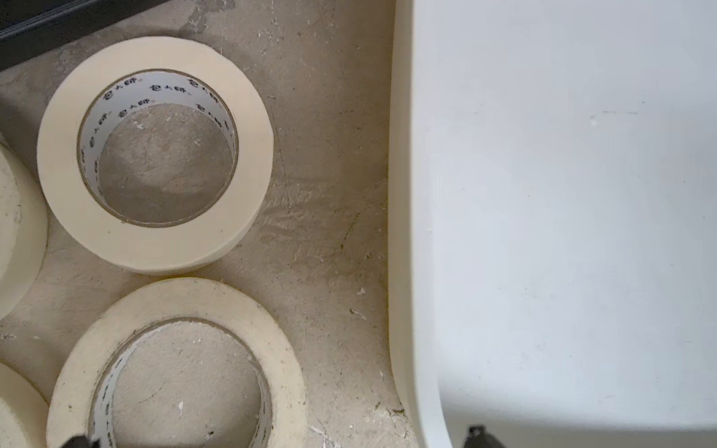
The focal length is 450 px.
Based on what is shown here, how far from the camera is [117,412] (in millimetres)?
219

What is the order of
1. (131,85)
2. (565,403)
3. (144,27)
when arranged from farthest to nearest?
1. (565,403)
2. (144,27)
3. (131,85)

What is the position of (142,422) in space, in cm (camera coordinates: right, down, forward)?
(-11.2, 9.5, 22.1)

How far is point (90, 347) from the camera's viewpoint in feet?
0.618

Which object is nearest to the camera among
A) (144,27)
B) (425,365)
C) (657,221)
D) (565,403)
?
(425,365)

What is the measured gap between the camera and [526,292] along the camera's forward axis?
293 mm

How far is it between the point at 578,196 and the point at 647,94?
0.323 ft

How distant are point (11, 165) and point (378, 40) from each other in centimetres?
22.8

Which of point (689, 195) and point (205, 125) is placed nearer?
point (205, 125)

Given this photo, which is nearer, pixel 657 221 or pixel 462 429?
pixel 462 429

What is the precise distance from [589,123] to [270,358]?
0.262 m

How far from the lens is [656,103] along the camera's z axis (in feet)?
1.162

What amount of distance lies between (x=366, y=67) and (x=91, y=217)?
0.189 metres

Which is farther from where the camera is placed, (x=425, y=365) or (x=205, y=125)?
(x=205, y=125)

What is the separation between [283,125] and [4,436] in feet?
0.659

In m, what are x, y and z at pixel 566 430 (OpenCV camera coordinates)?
(0.113, 0.108, 0.281)

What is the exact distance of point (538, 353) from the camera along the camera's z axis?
0.940ft

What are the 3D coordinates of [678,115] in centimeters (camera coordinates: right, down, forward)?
(22.1, -7.3, 35.8)

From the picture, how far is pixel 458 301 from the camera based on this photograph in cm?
27.9

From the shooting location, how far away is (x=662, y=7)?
37.5 cm

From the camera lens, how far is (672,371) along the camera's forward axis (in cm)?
30.9

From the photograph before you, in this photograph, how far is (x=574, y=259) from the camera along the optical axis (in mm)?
308

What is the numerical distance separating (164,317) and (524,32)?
0.968 ft
